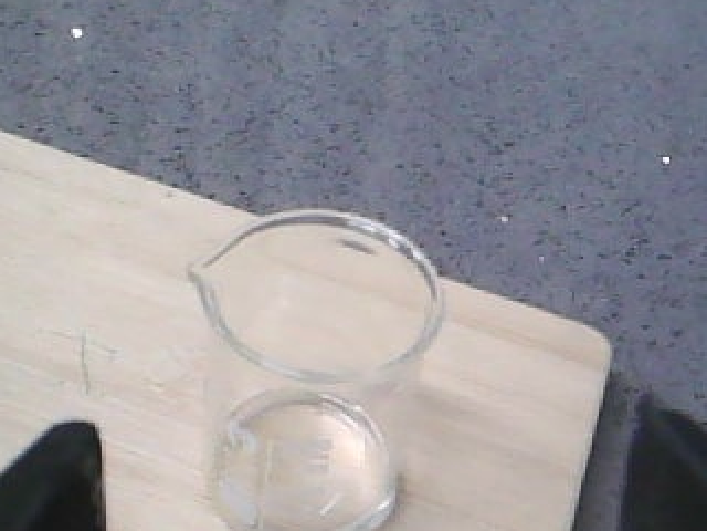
[request] Pick the farther one: the surface at column 246, row 14 or the surface at column 169, row 191.
[reply] surface at column 246, row 14
[request] Pick the farther one: the surface at column 76, row 271 or the surface at column 398, row 120.
[reply] surface at column 398, row 120
[request] Pick the farther one: the surface at column 20, row 505 or the surface at column 131, row 107.
[reply] surface at column 131, row 107
[request] Would you say the surface at column 549, row 173 sits under 50 centimeters away from the camera?
[reply] yep
[request] What's the distance between the surface at column 169, row 191 and the surface at column 398, row 120? (Unit: centimetres) Round it. Number only.
[reply] 11
